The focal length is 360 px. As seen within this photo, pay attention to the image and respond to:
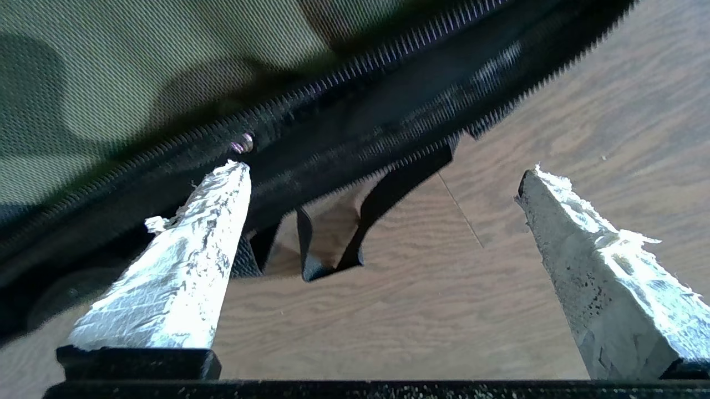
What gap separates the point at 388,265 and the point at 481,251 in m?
0.099

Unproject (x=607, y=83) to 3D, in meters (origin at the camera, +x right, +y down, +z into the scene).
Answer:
(0.200, -0.094, 0.281)

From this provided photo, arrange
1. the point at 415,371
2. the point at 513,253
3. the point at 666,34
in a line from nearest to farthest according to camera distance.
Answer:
the point at 666,34
the point at 513,253
the point at 415,371

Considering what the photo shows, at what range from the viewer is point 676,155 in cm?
32.7

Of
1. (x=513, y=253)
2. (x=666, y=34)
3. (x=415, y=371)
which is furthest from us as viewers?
(x=415, y=371)

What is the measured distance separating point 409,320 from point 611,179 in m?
0.257

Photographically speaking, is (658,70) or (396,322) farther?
(396,322)

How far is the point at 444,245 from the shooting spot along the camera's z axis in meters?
0.358

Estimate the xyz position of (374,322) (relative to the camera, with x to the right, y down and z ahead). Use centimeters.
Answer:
(1.9, 14.3, 41.5)

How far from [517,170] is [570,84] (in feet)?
0.263

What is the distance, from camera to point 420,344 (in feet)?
1.473

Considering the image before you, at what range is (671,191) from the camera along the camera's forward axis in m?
0.351

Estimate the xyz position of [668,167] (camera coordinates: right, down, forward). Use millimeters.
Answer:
(296, -32, 334)

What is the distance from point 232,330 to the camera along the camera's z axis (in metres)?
0.398

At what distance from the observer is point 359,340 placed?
16.98 inches

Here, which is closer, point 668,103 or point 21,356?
point 668,103

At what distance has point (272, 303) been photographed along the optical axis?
1.250 feet

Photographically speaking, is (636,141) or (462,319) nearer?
(636,141)

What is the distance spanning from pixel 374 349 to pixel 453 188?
0.795 ft

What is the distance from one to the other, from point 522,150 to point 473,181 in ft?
0.159

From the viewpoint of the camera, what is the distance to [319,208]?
31.4 cm

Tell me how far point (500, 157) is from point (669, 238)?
247mm

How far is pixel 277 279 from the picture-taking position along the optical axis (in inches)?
14.25
